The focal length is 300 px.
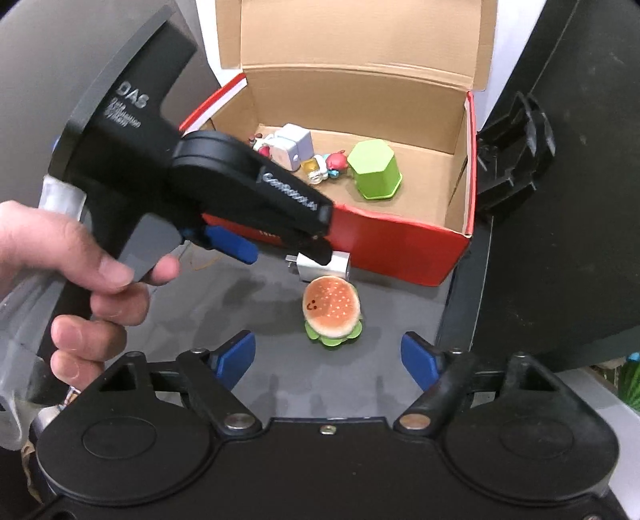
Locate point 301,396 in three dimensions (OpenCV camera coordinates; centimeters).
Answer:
(-2.0, 10.6, 22.1)

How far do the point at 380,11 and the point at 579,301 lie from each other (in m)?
0.34

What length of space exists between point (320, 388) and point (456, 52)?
36.5cm

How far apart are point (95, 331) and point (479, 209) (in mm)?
328

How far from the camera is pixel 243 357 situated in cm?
10.9

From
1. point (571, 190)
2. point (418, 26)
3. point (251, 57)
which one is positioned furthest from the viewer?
point (251, 57)

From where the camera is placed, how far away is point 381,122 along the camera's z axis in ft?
1.14

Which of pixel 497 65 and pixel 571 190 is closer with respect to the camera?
pixel 571 190

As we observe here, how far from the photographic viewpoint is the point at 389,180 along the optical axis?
300 mm

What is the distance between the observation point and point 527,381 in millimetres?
72

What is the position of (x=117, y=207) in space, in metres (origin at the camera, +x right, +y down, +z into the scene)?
(-0.082, -0.022, 0.095)

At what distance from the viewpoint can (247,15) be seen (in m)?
0.28

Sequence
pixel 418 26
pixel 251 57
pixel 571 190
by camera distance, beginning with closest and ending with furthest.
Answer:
pixel 571 190 → pixel 418 26 → pixel 251 57

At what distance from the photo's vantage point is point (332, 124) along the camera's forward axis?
0.37 metres

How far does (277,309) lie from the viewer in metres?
0.27

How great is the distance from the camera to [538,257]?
0.624 feet

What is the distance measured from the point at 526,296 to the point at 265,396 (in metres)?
0.22

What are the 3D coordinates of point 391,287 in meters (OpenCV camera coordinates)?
(0.061, 0.022, 0.268)

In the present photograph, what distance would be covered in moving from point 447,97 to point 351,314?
0.27 m

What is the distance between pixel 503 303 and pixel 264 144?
31.4 cm

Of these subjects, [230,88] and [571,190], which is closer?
[571,190]

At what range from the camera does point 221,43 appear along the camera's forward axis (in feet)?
0.95

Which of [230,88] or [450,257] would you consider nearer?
[450,257]
